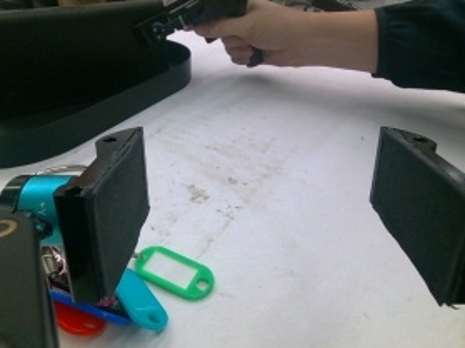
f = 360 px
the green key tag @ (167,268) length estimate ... 5 cm
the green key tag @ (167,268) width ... 2 cm
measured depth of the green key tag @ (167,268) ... 21 cm
